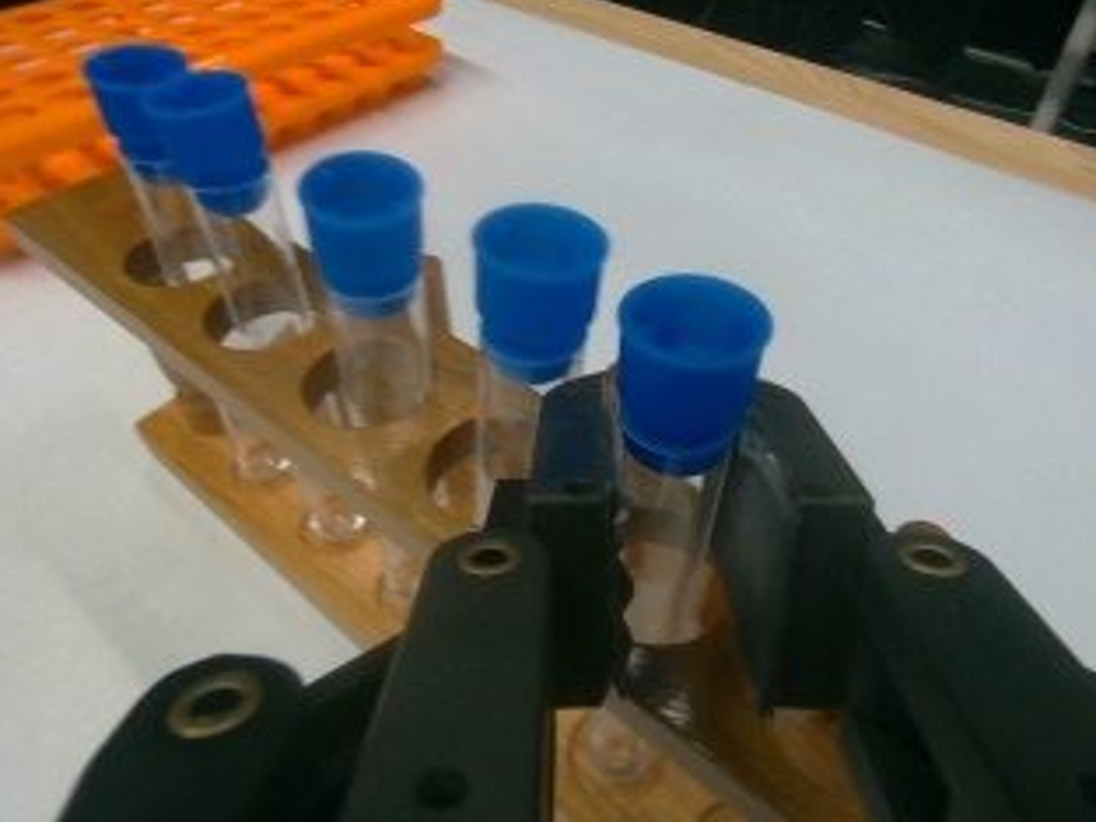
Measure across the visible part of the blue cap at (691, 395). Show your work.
Physical size ≈ 2.0 cm
Edge pixels: (687, 474), (699, 279)
Size in pixels = √((699 - 687)² + (474 - 279)²) = 195 px
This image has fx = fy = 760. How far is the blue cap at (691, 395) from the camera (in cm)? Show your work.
Depth = focal length · physical size / size in pixels = 760 · 2.0 / 195 = 7.8 cm
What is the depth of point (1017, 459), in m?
0.231
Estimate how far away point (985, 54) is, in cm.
194.9
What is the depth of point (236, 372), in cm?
13.3
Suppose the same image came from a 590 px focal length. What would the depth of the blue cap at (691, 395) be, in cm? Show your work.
Depth = focal length · physical size / size in pixels = 590 · 2.0 / 195 = 6.1 cm
